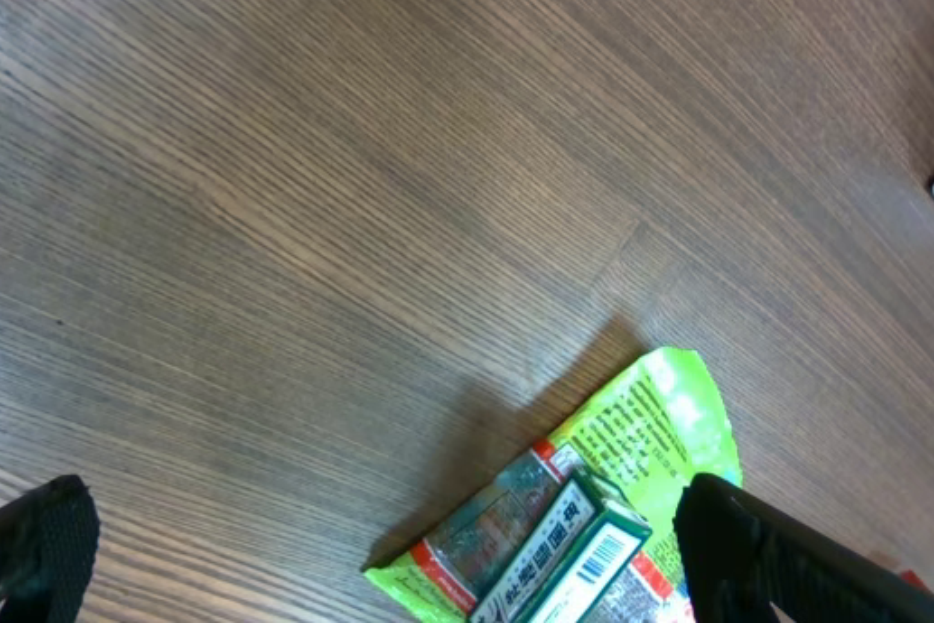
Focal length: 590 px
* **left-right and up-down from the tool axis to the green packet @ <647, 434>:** 119 mm right and 103 mm down
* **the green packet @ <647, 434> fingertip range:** 214 mm
